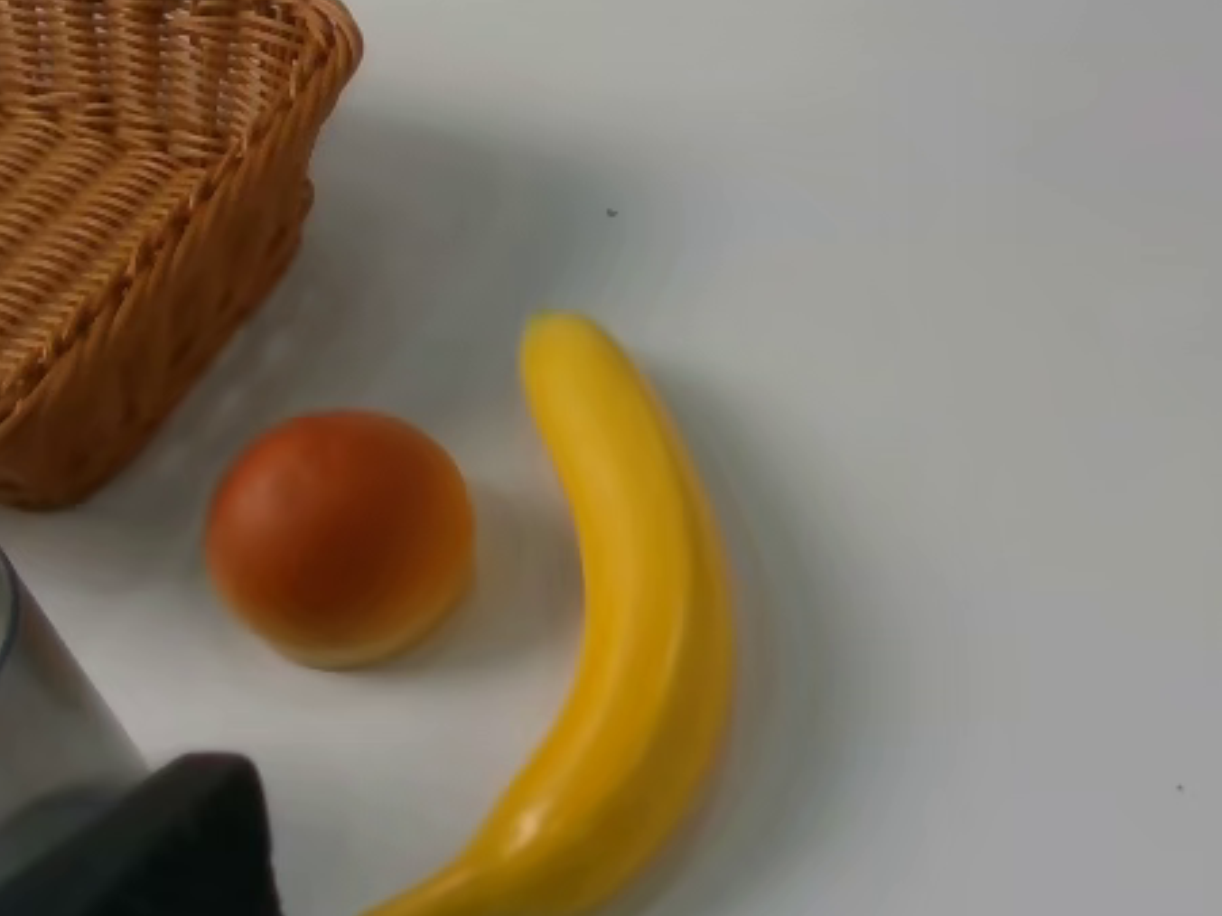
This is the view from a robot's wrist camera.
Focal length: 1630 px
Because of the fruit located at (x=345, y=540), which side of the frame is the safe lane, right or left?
right
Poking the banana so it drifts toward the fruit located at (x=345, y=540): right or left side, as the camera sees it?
right
